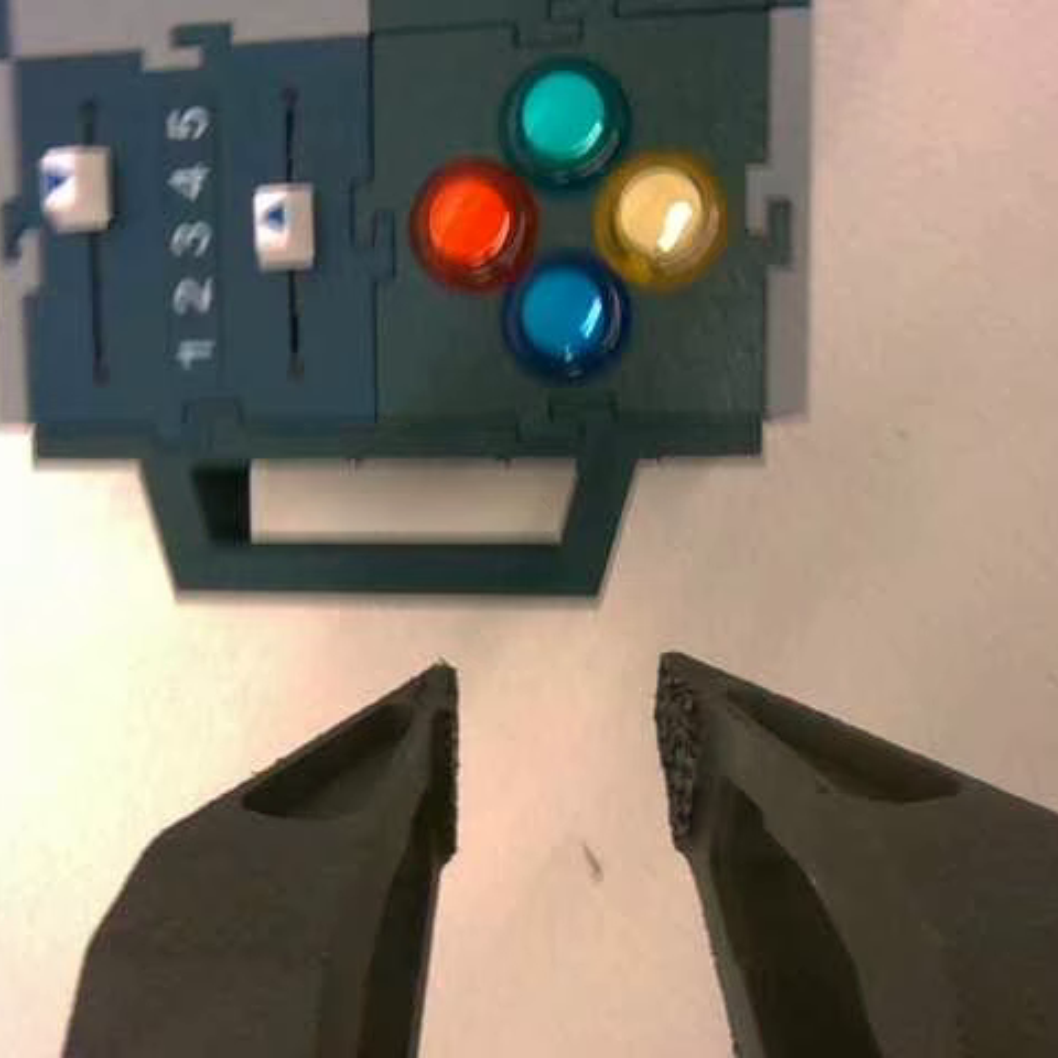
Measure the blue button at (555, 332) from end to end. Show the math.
Physical size ≈ 3.1 cm
Endpoints: (524, 367), (610, 273)
Size in the image = √((610 - 524)² + (367 - 273)²) = 127 px
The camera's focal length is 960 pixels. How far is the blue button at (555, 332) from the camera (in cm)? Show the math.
Depth = focal length · physical size / size in the image = 960 · 3.1 / 127 = 23.4 cm
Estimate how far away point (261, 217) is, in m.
0.233
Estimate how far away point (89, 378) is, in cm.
25.7
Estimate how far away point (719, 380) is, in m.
0.236
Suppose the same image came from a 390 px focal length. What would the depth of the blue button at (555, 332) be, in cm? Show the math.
Depth = focal length · physical size / size in the image = 390 · 3.1 / 127 = 9.5 cm
